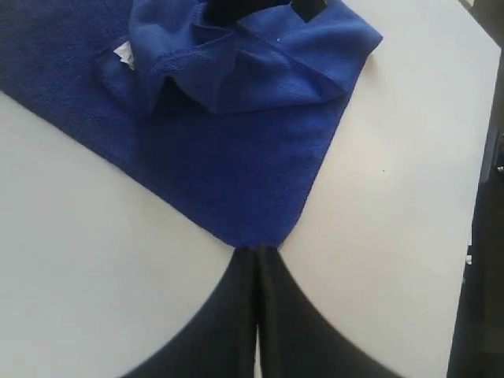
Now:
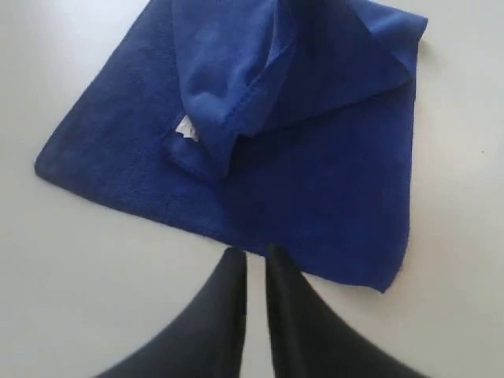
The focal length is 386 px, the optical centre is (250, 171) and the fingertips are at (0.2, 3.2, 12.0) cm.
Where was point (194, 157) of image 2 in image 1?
[125, 84]
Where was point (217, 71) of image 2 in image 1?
[172, 10]
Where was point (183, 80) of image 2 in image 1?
[136, 3]
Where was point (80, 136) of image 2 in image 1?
[9, 19]
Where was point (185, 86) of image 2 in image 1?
[136, 10]
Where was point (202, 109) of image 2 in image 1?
[146, 39]
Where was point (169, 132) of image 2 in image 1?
[107, 51]
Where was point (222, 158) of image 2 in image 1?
[148, 93]
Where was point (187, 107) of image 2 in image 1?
[131, 32]
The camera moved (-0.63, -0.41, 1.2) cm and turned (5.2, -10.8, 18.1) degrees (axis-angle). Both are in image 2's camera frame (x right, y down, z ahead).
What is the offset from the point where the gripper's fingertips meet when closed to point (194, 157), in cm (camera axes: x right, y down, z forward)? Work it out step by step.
In image 1: (125, 84)
Lens distortion: small
With the camera's turn undone = (125, 84) rotated by (-5.2, 10.8, -18.1) degrees = (188, 152)
Disparity in x = 188 - 194 = -6 px, too small to triangulate
Estimated depth ≈ 31.1 cm
Right of the camera = (x - centre x) × depth / focal length = (194 - 250) × 31.1 / 386 = -4.5 cm
Down from the camera = (y - centre y) × depth / focal length = (157 - 171) × 31.1 / 386 = -1.1 cm
Offset = (right, down, depth) - fingertips = (-4.5, -1.1, 31.1) - (0.2, 3.2, 12.0) = (-4.7, -4.3, 19.1) cm
Between the fingers? no
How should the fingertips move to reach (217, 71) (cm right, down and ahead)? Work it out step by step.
In image 1: (172, 10)
Lens distortion: small
With the camera's turn undone = (172, 10) rotated by (-5.2, 10.8, -18.1) degrees = (208, 72)
Disparity in x = 208 - 217 = -9 px, too small to triangulate
Estimated depth ≈ 34.3 cm
Right of the camera = (x - centre x) × depth / focal length = (217 - 250) × 34.3 / 386 = -2.9 cm
Down from the camera = (y - centre y) × depth / focal length = (71 - 171) × 34.3 / 386 = -8.9 cm
Offset = (right, down, depth) - fingertips = (-2.9, -8.9, 34.3) - (0.2, 3.2, 12.0) = (-3.1, -12.1, 22.3) cm
Between the fingers? no
